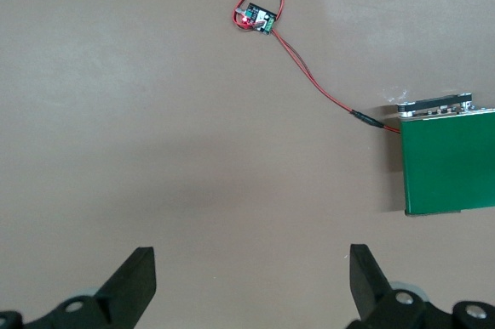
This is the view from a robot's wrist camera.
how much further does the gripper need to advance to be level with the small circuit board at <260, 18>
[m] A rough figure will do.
0.39
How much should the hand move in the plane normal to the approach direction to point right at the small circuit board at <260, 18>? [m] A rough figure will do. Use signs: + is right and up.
[-0.01, 0.21]
